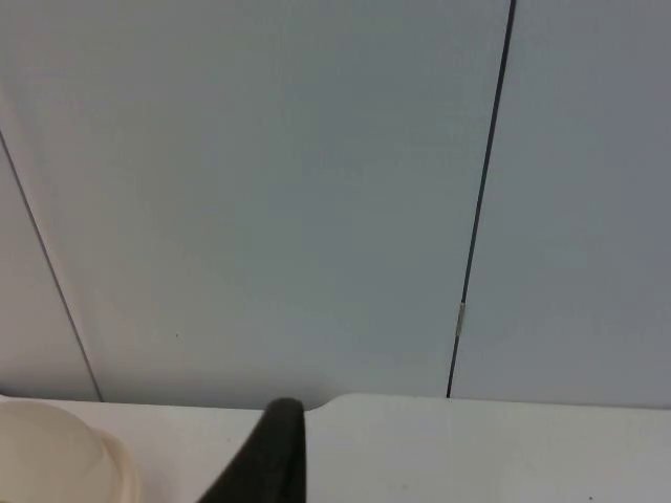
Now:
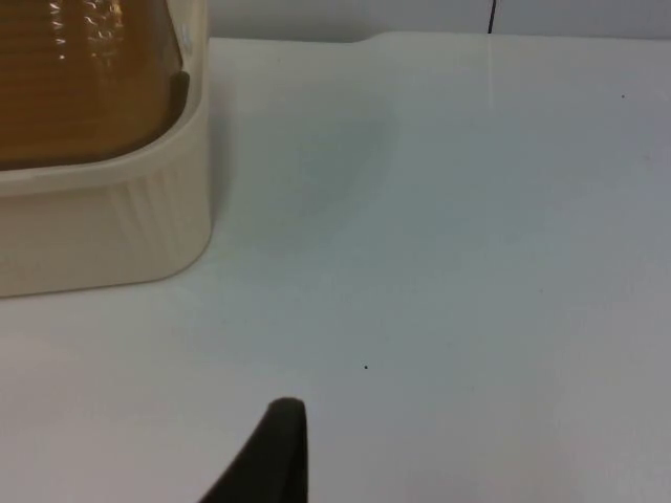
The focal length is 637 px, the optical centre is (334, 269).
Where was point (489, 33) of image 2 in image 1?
[448, 396]
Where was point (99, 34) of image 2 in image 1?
out of view
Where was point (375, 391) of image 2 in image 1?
out of view
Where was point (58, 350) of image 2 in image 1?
out of view
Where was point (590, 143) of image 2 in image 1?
out of view
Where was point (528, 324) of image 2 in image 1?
out of view
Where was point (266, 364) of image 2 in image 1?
out of view
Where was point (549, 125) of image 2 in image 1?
out of view
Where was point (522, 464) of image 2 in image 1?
out of view
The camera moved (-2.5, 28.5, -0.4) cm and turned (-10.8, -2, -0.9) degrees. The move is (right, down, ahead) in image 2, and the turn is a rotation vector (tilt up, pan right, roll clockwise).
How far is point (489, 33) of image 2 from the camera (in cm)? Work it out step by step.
Match in image 1: (448, 396)
Lens distortion: small
With the camera's turn undone = (448, 396) rotated by (10.8, 2, 0.9) degrees = (468, 277)
Shift in y = 277 − 33 = 244 px
Pixels from centre = 277 − 269 = 8 px
Depth = (focal length × move down − pixels from centre × move ahead) / shift = (637 × 28.5 − 8 × (-0.4)) / 244 = (18154.5 − (-3.2)) / 244 = 18157.7 / 244 = 74.4 cm
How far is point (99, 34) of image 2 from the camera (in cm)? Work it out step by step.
Match in image 1: out of view, so can't triangulate
Depth by eye ≈ 37.9 cm
